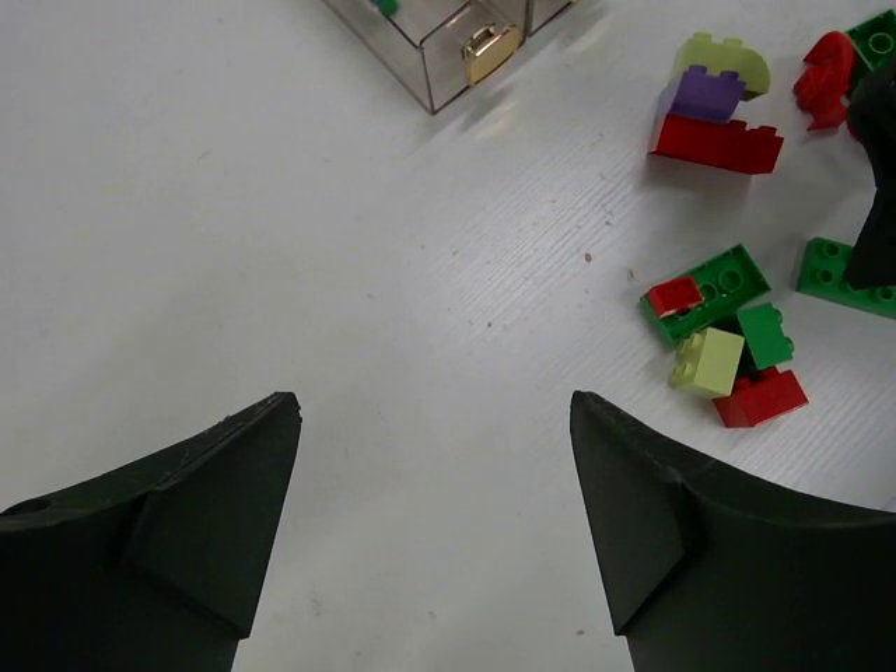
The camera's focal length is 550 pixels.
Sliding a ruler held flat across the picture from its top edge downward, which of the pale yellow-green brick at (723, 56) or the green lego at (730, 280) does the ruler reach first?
The pale yellow-green brick.

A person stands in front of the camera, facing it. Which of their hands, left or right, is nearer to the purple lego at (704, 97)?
Left.

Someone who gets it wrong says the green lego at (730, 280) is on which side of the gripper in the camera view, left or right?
Left.

